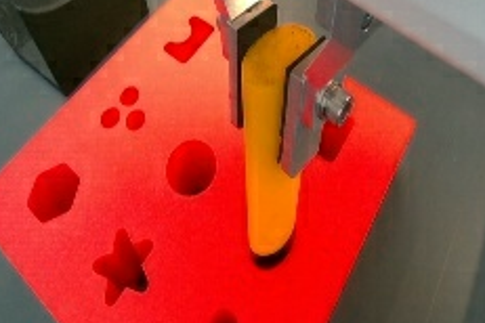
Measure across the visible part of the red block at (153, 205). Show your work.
True size ≈ 22.8 cm
Edge pixels: (36, 136), (330, 311)
Size in pixels = √((330 - 36)² + (311 - 136)²) = 342 px
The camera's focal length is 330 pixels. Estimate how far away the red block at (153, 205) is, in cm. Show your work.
Distance = focal length · true size / size in pixels = 330 · 22.8 / 342 = 22.0 cm
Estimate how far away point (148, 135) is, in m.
0.242
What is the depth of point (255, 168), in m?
0.149
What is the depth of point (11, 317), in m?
0.243
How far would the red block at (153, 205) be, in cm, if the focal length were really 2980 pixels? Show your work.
Distance = focal length · true size / size in pixels = 2980 · 22.8 / 342 = 198.7 cm
